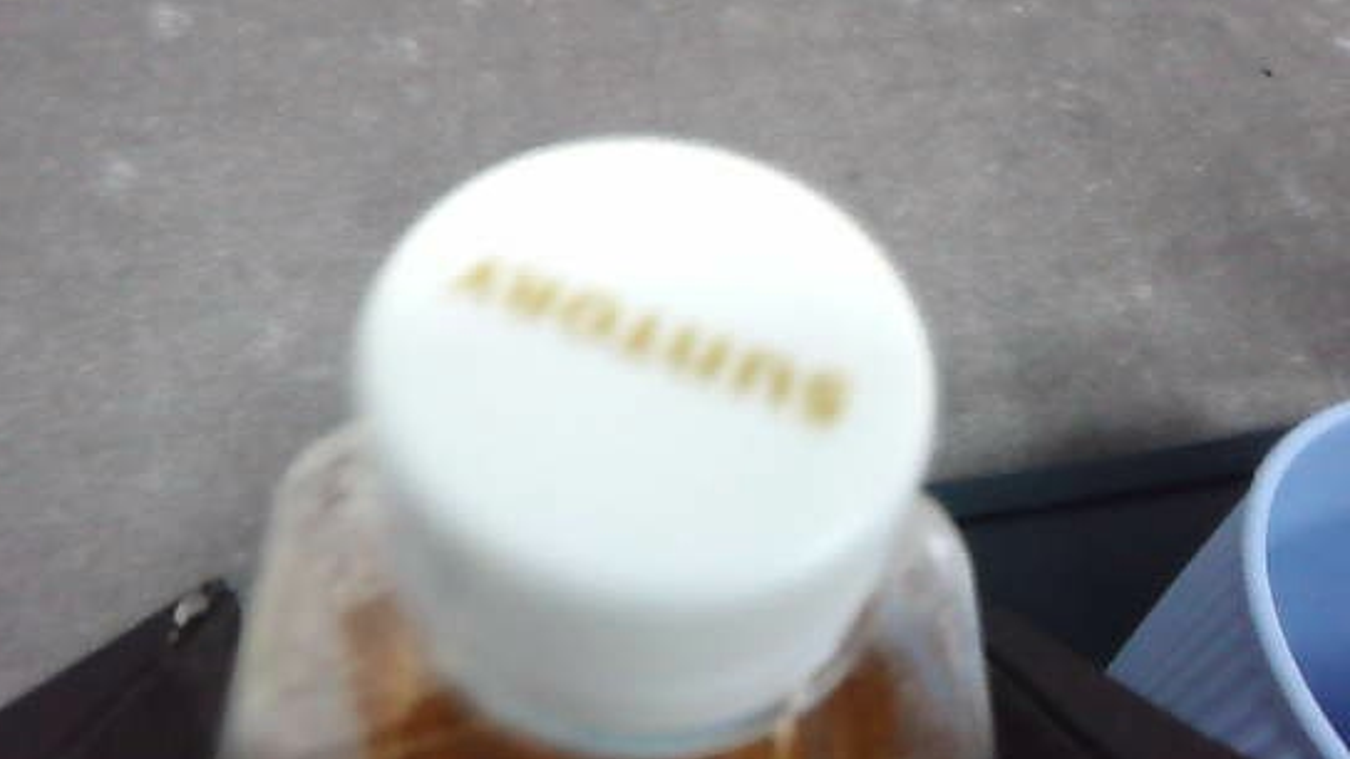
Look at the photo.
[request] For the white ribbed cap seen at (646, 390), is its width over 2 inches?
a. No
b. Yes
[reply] a.
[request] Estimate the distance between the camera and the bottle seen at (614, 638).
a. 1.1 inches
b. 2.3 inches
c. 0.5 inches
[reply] b.
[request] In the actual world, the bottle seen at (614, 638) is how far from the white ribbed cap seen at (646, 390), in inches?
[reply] 0.5 inches
